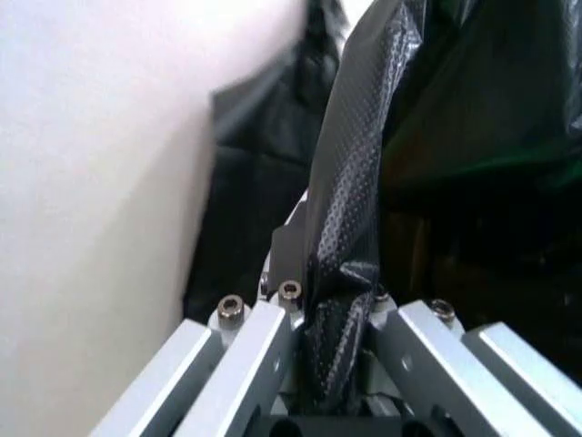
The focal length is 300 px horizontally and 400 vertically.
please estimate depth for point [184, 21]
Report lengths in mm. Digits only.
300
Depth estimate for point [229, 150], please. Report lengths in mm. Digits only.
284
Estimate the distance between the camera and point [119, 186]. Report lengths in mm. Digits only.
302
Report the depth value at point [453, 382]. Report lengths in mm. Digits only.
62
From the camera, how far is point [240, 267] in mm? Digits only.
358
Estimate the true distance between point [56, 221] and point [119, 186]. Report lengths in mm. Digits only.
59
